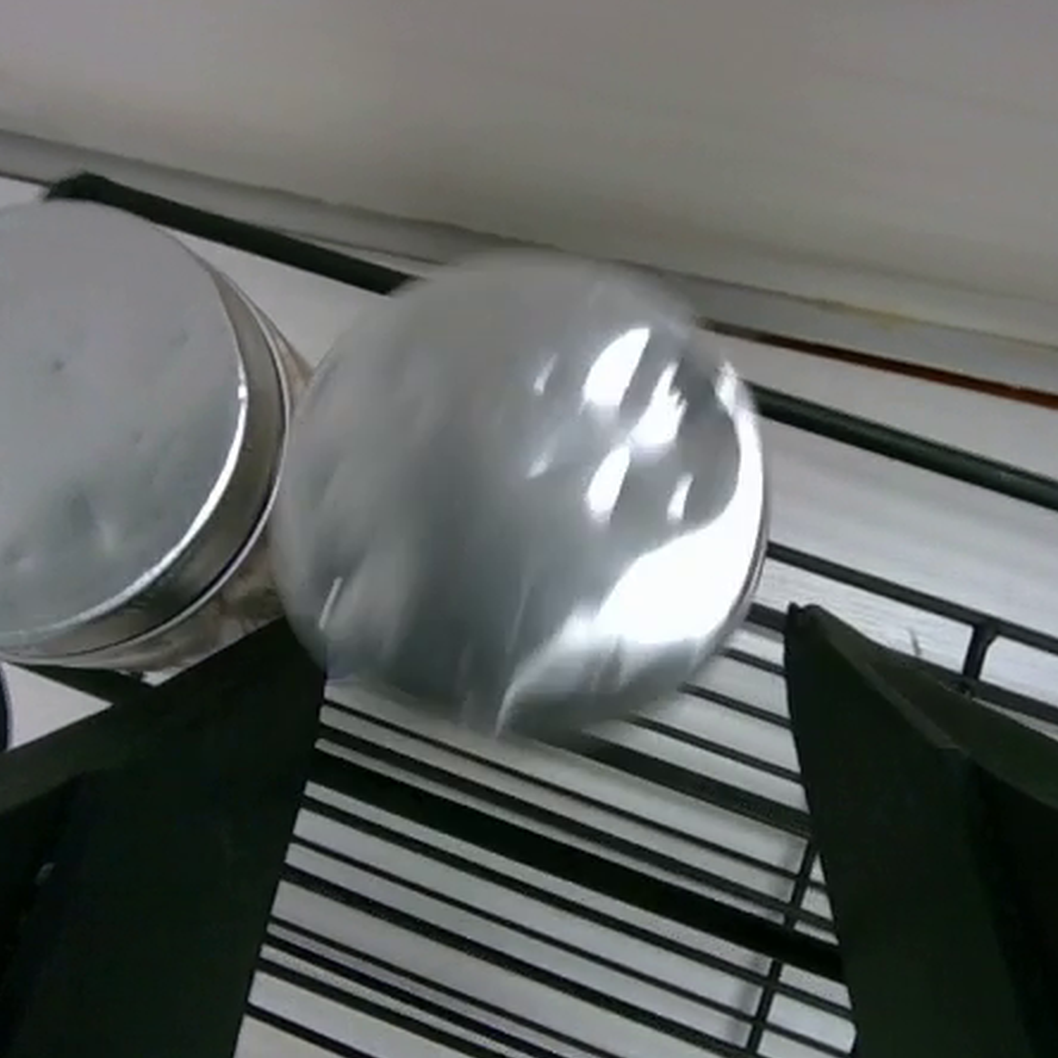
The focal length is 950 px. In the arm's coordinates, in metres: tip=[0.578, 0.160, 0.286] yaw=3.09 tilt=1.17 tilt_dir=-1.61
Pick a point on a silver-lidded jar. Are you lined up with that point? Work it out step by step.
Silver-lidded jar: at (53, 399)
Going straight down, the gripper lands at: (553, 629)
Offset right in the picture ≈ -0.057 m
Offset up in the picture ≈ 0.021 m
Picture right, in the arm's axes = (cos(yaw), sin(yaw)) = (cos(3.09), sin(3.09)) = (-0.999, 0.052)
Picture up, in the arm's axes = (-sin(yaw), cos(yaw)) = (-0.052, -0.999)
Move = offset right · picture right + offset up · picture up = -0.057 · (-0.999, 0.052) + 0.021 · (-0.052, -0.999) = (0.056, -0.024) m
New position = tip + move = (0.578, 0.160) + (0.056, -0.024) = (0.634, 0.136) m
Length of the move = √(0.056² + (-0.024)²) = 0.061 m
Lined up (within 0.02 m)? 0.061 ≥ 0.02, so no
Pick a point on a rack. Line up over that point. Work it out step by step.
Rack: at (606, 904)
Going straight down, the gripper lands at: (553, 629)
Offset right in the picture ≈ 0.003 m
Offset up in the picture ≈ -0.067 m
Picture right, in the arm's axes = (cos(yaw), sin(yaw)) = (cos(3.09), sin(3.09)) = (-0.999, 0.052)
Picture up, in the arm's axes = (-sin(yaw), cos(yaw)) = (-0.052, -0.999)
Move = offset right · picture right + offset up · picture up = 0.003 · (-0.999, 0.052) + (-0.067) · (-0.052, -0.999) = (0.000, 0.067) m
New position = tip + move = (0.578, 0.160) + (0.000, 0.067) = (0.578, 0.227) m
Length of the move = √(0.000² + 0.067²) = 0.067 m
Lined up already (within 0.02 m)? 0.067 ≥ 0.02, so no
